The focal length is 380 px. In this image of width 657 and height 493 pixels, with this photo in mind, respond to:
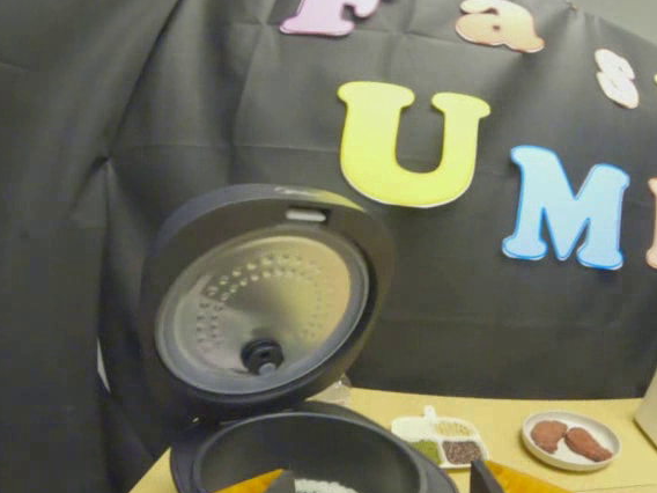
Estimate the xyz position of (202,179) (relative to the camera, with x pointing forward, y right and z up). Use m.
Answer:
(0.800, -0.287, 0.176)

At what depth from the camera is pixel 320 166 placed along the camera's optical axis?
803 millimetres

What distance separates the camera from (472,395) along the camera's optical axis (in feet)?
2.667

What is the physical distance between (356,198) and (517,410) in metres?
0.642

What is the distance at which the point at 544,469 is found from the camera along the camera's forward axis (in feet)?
1.401

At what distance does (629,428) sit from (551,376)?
12.07 inches

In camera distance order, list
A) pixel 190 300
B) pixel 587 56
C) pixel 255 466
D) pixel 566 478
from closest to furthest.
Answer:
1. pixel 190 300
2. pixel 255 466
3. pixel 566 478
4. pixel 587 56

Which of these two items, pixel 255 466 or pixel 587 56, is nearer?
pixel 255 466

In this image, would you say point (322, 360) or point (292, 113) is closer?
point (322, 360)

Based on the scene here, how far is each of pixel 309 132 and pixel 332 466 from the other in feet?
2.400

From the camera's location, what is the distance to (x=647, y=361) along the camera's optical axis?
31.38 inches

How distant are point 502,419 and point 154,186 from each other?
0.964 meters

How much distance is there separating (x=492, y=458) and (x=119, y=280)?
90.0 cm

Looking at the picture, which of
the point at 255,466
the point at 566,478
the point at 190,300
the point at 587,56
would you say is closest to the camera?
the point at 190,300

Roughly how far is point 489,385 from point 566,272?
391mm

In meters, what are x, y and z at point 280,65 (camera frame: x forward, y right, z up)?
(0.799, -0.132, 0.502)

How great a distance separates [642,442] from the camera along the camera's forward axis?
0.441 meters

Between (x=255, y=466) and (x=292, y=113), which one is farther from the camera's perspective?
(x=292, y=113)

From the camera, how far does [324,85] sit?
800mm

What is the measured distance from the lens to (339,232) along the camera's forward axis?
0.310m

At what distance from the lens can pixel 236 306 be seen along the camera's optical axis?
31.8cm

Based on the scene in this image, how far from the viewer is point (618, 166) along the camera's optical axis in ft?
2.582

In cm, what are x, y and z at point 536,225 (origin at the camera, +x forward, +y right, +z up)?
(79.8, 49.9, 7.3)
